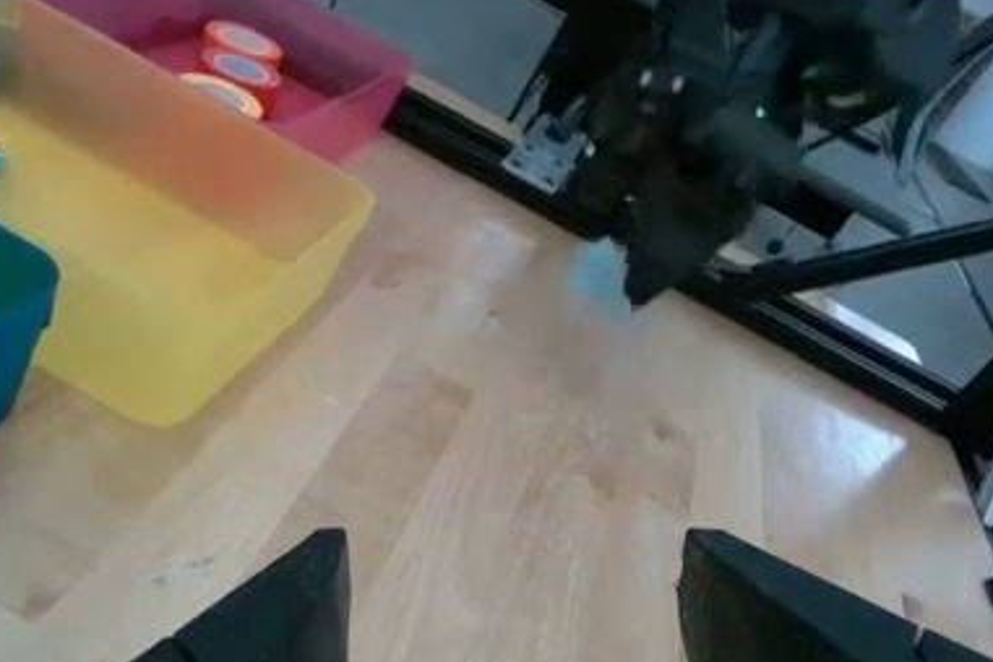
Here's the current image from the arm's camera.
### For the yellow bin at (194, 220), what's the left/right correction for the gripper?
15.0 cm left

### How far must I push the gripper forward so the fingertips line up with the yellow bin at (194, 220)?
40.6 cm

